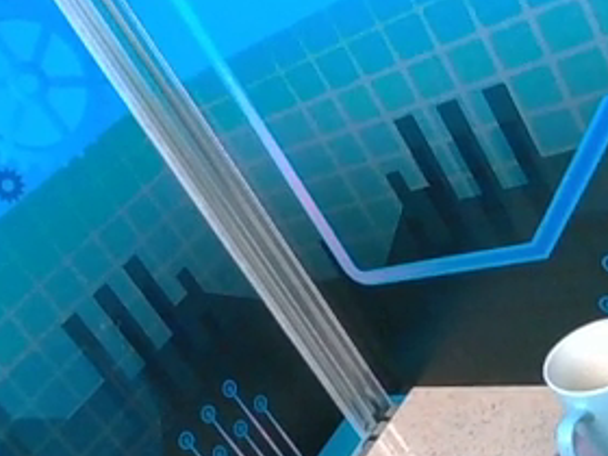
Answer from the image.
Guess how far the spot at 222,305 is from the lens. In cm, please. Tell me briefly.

I'd say 87 cm.

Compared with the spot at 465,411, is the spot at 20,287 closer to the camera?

yes

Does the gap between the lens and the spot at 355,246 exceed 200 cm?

no

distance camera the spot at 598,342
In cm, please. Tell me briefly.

Around 66 cm.

